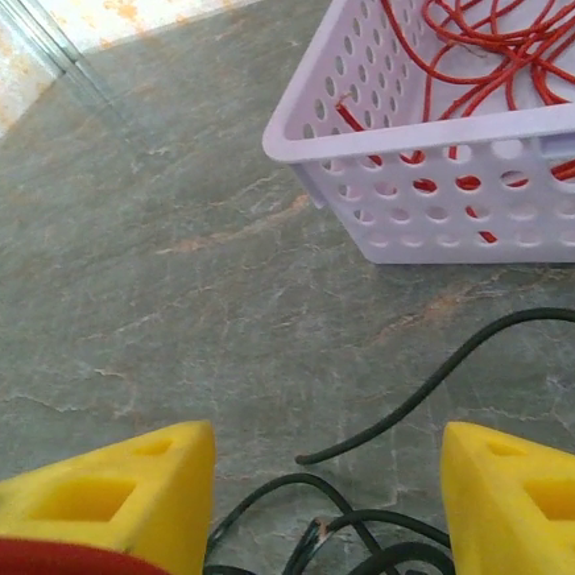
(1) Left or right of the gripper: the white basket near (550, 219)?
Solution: right
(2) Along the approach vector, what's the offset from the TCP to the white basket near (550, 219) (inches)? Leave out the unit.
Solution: 3.6
